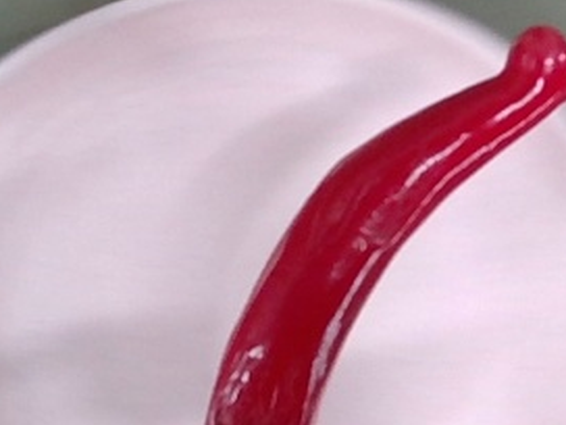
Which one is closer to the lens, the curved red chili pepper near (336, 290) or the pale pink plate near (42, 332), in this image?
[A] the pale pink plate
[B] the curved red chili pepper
B
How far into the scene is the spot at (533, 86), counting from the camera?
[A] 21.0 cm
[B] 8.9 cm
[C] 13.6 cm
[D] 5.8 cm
C
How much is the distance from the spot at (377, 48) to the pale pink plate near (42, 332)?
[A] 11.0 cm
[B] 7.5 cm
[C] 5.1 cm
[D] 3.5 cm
A
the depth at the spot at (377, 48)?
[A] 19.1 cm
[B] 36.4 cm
A
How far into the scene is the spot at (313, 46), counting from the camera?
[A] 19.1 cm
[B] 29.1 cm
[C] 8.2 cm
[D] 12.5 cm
A
